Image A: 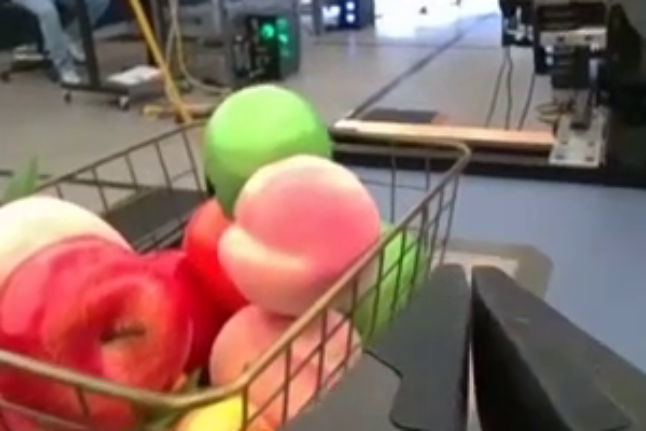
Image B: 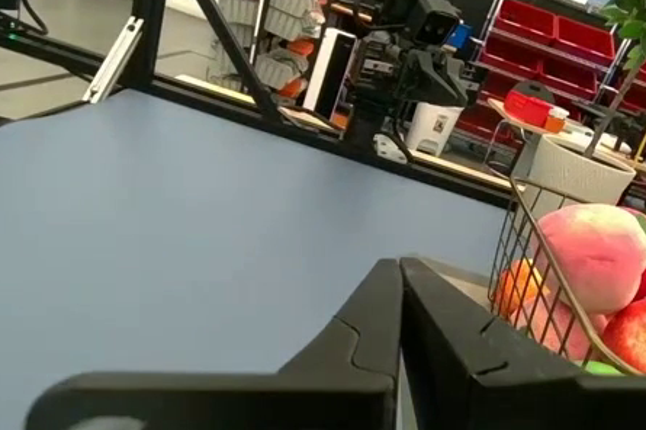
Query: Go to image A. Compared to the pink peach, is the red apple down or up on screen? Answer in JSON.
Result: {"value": "down"}
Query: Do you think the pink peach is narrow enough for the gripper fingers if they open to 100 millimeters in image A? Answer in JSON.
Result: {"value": true}
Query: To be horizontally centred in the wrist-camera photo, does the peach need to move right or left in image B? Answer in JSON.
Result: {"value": "left"}
